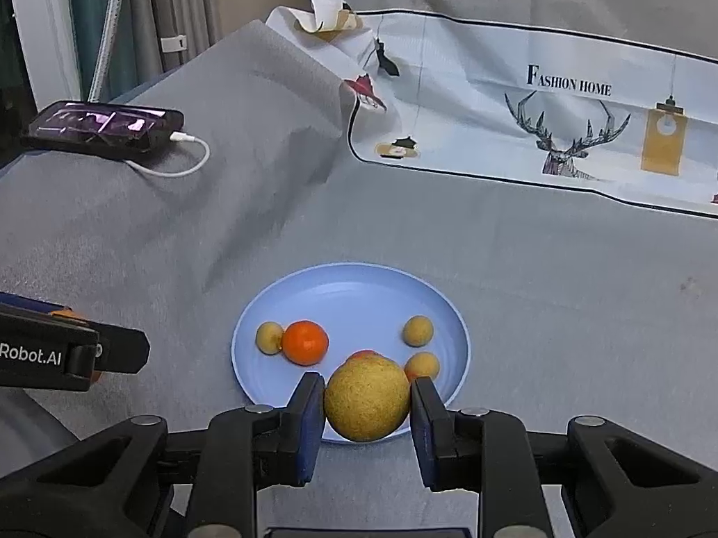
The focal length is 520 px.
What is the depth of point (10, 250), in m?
0.317
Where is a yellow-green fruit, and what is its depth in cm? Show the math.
Location: (365, 398)
Edges: (366, 350), (366, 442)
Size in pixels = 442 - 350 = 92 px
Physical size ~ 2.4 cm
Depth = focal length * physical size / size in pixels = 520 * 2.4 / 92 = 13.6 cm
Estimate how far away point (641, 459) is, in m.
0.076
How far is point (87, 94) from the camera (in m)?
0.952
